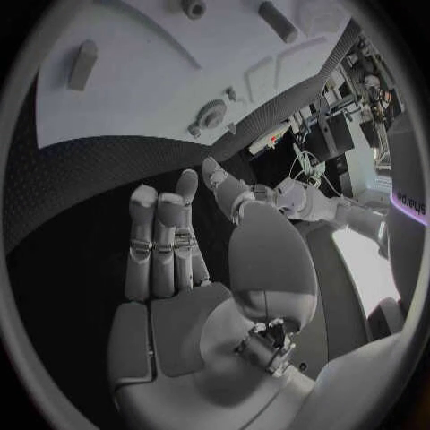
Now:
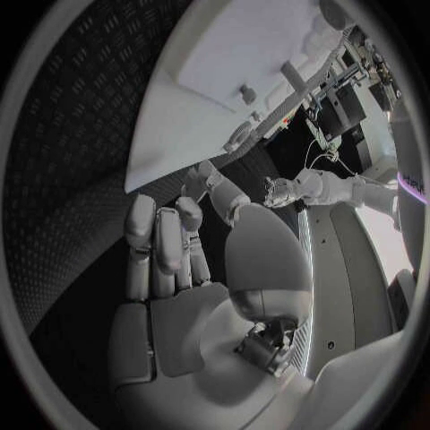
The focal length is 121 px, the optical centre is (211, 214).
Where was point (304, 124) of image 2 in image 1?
[290, 148]
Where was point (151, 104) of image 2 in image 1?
out of view
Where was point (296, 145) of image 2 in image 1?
[281, 166]
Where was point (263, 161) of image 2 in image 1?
[246, 175]
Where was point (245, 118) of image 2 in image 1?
[217, 94]
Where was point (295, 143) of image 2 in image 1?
[279, 164]
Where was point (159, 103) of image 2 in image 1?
out of view
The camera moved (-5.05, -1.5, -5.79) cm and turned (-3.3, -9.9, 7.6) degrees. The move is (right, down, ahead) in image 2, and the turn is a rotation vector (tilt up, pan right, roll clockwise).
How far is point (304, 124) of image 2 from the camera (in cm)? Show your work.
Match in image 1: (290, 148)
Lens distortion: too large to triangulate
Estimated depth ≈ 174.5 cm
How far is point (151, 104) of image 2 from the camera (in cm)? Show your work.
Match in image 1: out of view, so can't triangulate
Estimated depth ≈ 6.2 cm
